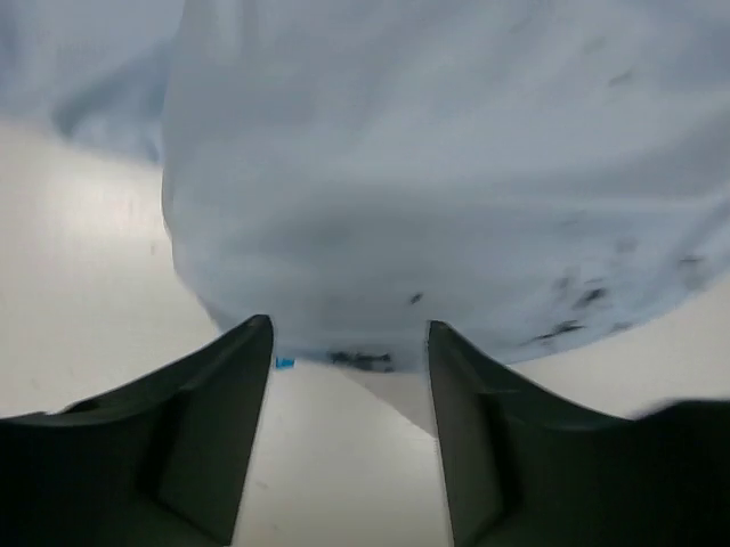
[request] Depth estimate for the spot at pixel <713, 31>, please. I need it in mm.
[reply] Depth: 194 mm.
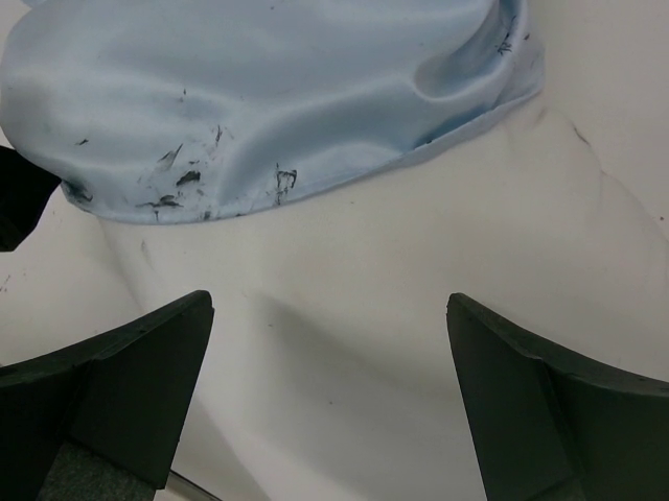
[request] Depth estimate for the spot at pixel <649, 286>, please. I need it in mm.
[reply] Depth: 194 mm.
